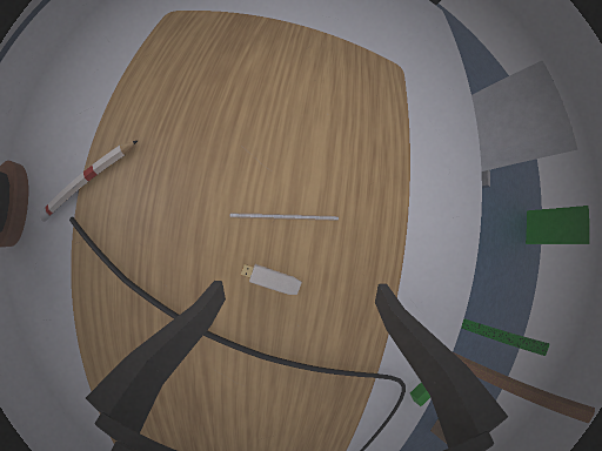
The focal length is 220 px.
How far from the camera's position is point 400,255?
186 mm

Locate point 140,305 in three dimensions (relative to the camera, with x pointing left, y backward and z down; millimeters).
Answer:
(121, -126, 61)

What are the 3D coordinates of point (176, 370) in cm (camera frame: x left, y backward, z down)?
(10.1, -13.0, 11.8)

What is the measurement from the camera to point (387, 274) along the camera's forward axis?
0.596 ft

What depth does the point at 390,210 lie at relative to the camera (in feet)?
0.60

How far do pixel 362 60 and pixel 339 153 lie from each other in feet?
0.42

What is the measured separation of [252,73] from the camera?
15.4 centimetres

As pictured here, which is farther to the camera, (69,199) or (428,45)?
(428,45)

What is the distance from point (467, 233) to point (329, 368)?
0.739 feet

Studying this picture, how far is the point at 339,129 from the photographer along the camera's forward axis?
17.4 centimetres

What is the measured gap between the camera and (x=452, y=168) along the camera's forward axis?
0.708 feet

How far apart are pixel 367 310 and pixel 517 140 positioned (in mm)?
1162

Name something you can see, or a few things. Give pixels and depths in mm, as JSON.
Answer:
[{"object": "plug", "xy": [272, 278], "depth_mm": 148}, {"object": "pencil", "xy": [85, 179], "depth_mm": 108}, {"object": "block", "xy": [420, 395], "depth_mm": 181}]

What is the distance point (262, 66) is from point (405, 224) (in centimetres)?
19.6

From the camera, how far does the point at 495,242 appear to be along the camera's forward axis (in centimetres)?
148.1

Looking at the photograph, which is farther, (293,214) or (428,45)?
(428,45)

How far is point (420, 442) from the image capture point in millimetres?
1259

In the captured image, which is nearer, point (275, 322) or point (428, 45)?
point (275, 322)
